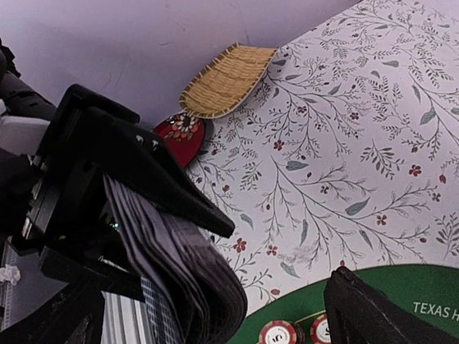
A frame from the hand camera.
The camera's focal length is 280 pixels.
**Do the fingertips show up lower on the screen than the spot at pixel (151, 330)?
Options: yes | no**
no

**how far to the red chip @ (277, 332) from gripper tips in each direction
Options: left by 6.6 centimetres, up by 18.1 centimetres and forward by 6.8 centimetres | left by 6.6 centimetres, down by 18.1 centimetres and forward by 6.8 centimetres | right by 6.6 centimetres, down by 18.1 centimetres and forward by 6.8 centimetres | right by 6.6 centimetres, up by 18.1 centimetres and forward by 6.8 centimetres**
right by 6.6 centimetres, down by 18.1 centimetres and forward by 6.8 centimetres

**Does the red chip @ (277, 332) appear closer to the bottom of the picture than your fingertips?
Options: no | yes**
yes

